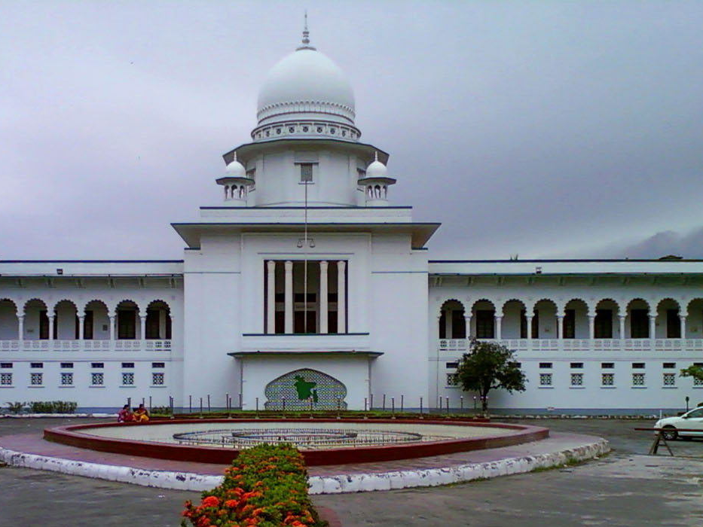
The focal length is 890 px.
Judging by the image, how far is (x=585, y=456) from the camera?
1804 centimetres

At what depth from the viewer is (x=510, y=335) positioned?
42.2 m

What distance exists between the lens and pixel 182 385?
38.1 meters

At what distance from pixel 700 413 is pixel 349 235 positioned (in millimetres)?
16083

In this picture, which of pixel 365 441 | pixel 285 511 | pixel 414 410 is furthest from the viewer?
pixel 414 410

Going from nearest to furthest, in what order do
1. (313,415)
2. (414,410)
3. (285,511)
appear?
(285,511)
(313,415)
(414,410)

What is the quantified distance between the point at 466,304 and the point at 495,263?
2302 mm

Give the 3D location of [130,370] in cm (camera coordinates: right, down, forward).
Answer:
(-969, 471, 3863)

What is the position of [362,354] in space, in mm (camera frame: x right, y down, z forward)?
(437, 3583, 35190)

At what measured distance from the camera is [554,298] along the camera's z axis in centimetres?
4054

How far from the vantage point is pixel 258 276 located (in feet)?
121

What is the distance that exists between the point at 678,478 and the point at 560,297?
26050 millimetres

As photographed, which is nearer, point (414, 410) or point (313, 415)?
point (313, 415)

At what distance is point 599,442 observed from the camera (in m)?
19.4

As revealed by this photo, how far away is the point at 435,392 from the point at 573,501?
26.9 m

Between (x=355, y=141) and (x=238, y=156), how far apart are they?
5.54 m

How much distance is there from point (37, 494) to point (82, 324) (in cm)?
2841

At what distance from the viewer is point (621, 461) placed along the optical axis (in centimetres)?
1801

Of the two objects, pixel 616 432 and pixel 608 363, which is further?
pixel 608 363

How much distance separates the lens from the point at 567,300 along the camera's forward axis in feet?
133

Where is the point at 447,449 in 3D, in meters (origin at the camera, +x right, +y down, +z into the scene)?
(1.74, 3.37, 16.23)

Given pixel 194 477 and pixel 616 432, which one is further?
pixel 616 432

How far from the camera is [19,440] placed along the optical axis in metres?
19.3
